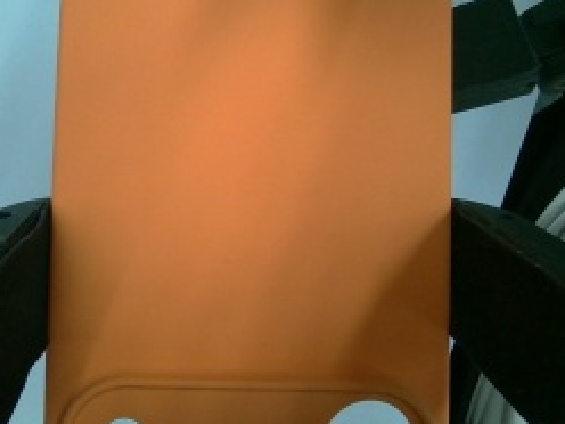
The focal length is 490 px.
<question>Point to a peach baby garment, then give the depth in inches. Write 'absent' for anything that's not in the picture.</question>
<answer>absent</answer>
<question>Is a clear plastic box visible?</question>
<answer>No</answer>
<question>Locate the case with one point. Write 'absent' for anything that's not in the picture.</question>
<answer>247,183</answer>
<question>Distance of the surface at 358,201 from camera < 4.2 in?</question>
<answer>Yes</answer>
